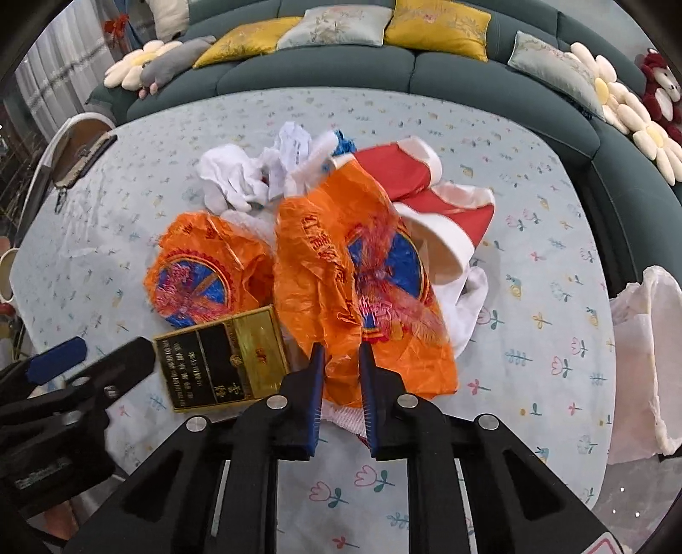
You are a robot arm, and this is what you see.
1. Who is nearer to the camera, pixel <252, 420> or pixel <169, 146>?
Pretty sure it's pixel <252, 420>.
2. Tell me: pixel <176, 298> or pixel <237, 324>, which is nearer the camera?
It looks like pixel <237, 324> is nearer.
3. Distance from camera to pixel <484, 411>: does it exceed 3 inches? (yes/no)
Yes.
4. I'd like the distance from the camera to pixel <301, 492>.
Depth: 4.8 inches.
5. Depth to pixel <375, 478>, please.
4.9 inches.
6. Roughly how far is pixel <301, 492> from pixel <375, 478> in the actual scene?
About 1.8 inches.
